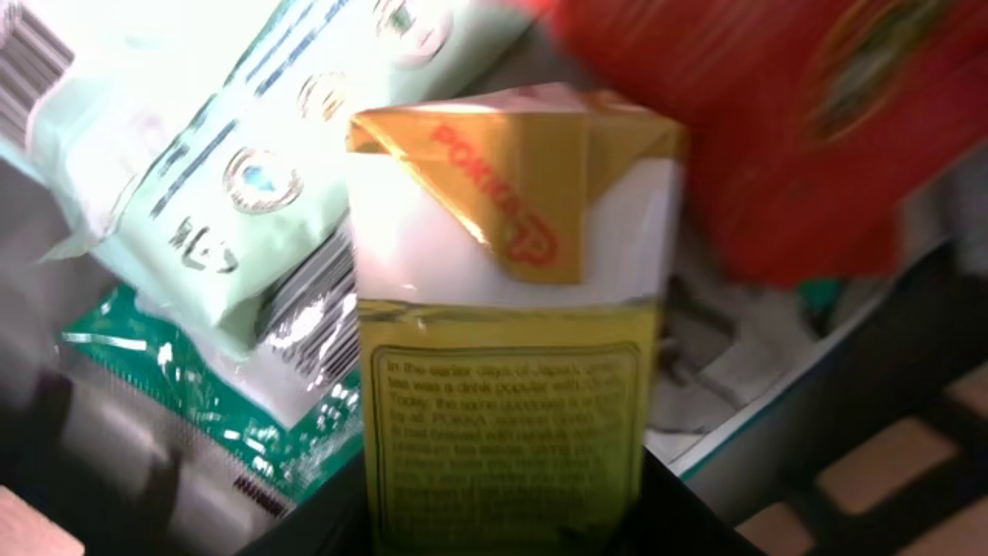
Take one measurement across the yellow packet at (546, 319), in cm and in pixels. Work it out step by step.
Real span ~ 3.7 cm
Opposite edges: (360, 319), (658, 319)
Span in the image = 658 - 360 = 298 px
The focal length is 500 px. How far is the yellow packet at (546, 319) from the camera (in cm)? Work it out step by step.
Distance = focal length * real span / span in the image = 500 * 3.7 / 298 = 6.2 cm
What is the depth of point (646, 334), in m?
0.063
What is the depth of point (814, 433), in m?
0.125
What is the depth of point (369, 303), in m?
0.063
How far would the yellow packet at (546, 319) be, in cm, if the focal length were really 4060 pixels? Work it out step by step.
Distance = focal length * real span / span in the image = 4060 * 3.7 / 298 = 50.4 cm
